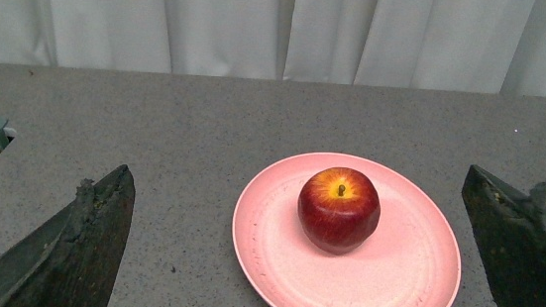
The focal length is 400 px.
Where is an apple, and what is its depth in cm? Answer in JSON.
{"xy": [339, 201], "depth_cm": 37.2}
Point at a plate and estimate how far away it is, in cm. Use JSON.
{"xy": [391, 287], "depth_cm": 37.2}
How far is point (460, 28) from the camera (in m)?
0.644
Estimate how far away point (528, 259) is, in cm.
7.7
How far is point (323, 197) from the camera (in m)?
0.376
